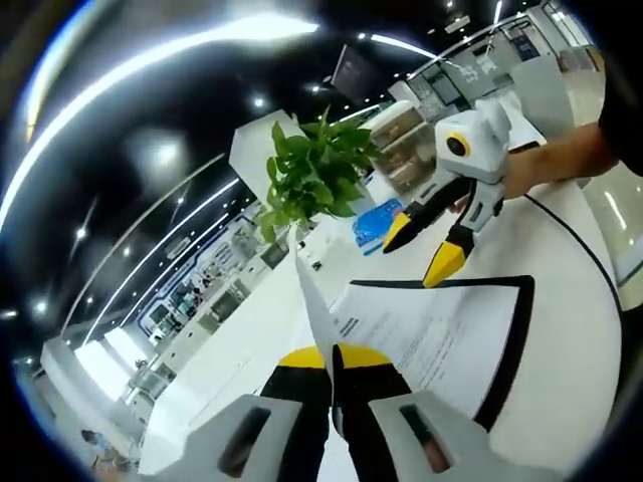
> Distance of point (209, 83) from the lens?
It's about 1.840 m away.
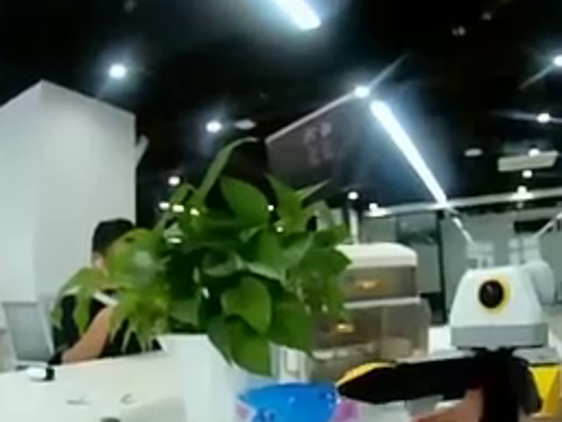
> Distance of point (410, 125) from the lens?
It's about 4.967 m away.
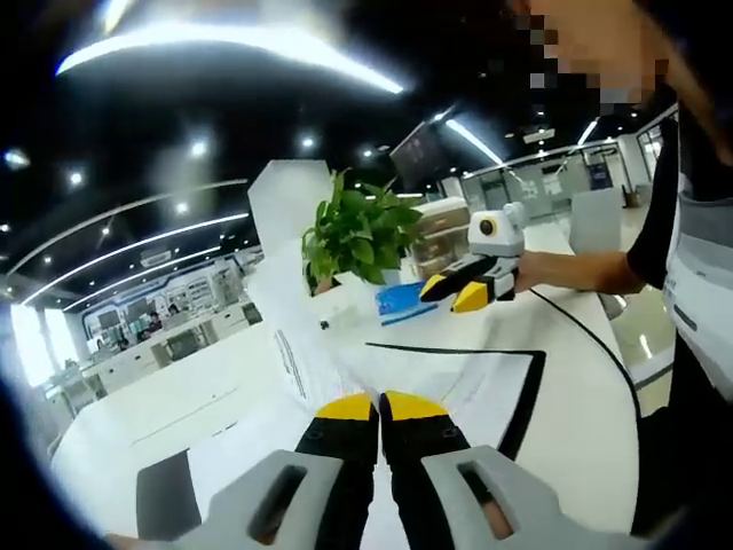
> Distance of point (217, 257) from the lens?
It's about 4.947 m away.
